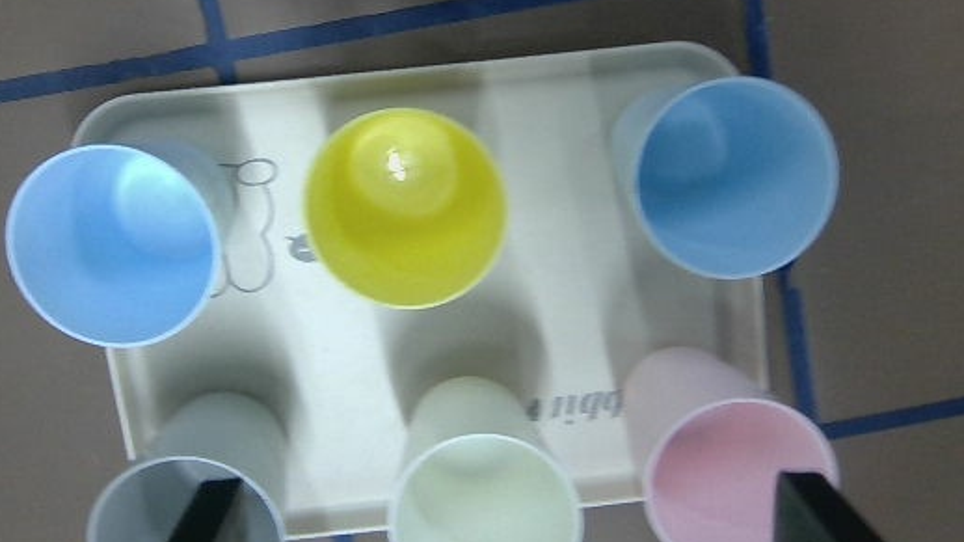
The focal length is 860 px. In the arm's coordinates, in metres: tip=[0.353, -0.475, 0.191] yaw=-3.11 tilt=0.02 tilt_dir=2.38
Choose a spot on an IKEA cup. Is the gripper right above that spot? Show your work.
IKEA cup: pixel (713, 442)
Going straight down, the gripper lands at: (468, 294)
Offset right in the image ~ 0.096 m
Offset up in the image ~ -0.064 m
Image right, in the arm's axes = (cos(yaw), sin(yaw)) = (cos(-3.11), sin(-3.11)) = (-1.000, -0.032)
Image up, in the arm's axes = (-sin(yaw), cos(yaw)) = (0.032, -1.000)
Move = offset right * image right + offset up * image up = 0.096 * (-1.000, -0.032) + (-0.064) * (0.032, -1.000) = (-0.098, 0.061) m
New position = tip + move = (0.353, -0.475) + (-0.098, 0.061) = (0.255, -0.414) m
Distance to move = sqrt((-0.098)**2 + 0.061**2) = 0.115 m
Lined up (within 0.02 m)? 0.115 >= 0.02, so no
